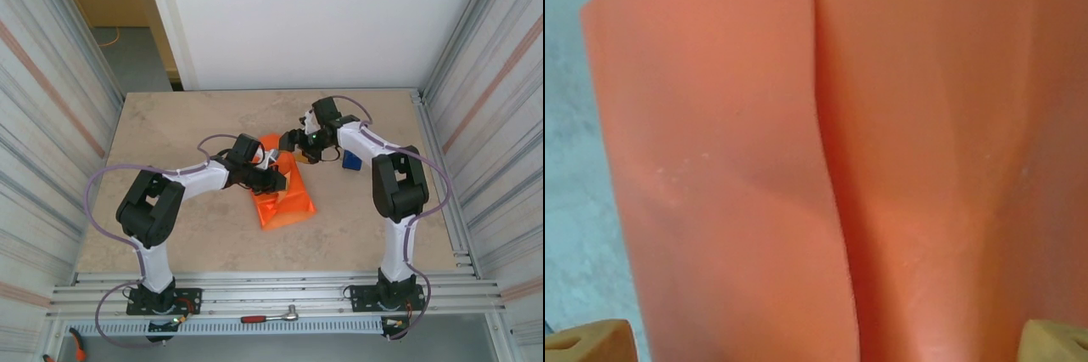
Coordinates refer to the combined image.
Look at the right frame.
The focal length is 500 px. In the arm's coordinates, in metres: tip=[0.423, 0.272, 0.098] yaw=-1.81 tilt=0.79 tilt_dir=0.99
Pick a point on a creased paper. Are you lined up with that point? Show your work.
Creased paper: at (929, 114)
Where the gripper would land if it went straight down: (881, 311)
Offset right in the picture ~ 0.006 m
Offset up in the picture ~ 0.042 m
Picture right, in the arm's axes = (cos(yaw), sin(yaw)) = (cos(-1.81), sin(-1.81)) = (-0.237, -0.972)
Picture up, in the arm's axes = (-sin(yaw), cos(yaw)) = (0.972, -0.237)
Move = offset right * picture right + offset up * picture up = 0.006 * (-0.237, -0.972) + 0.042 * (0.972, -0.237) = (0.039, -0.016) m
Target = tip + move = (0.423, 0.272) + (0.039, -0.016) = (0.462, 0.256) m
Length of the move = sqrt(0.039**2 + (-0.016)**2) = 0.042 m
Lined up (within 0.02 m)? 0.042 >= 0.02, so no
